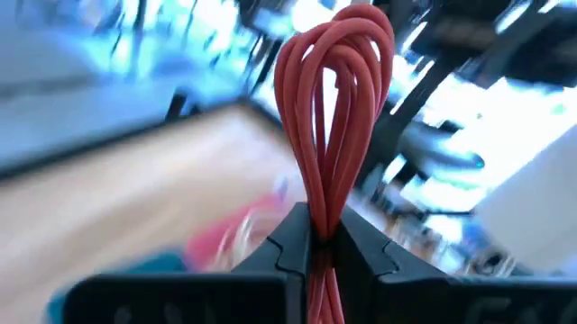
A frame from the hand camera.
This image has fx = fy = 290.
farther from lens, the surface at [562, 267] or the surface at [297, 191] ... the surface at [297, 191]
the surface at [187, 223] distance from viewpoint ... 44.7 centimetres
3D distance between the surface at [247, 62] and the surface at [127, 36] ... 110.7 centimetres
estimated depth of the surface at [127, 36] ... 258.9 centimetres
the surface at [77, 212] depth ... 38.0 centimetres
far object the surface at [247, 62] vs the surface at [530, 79] ... the surface at [247, 62]
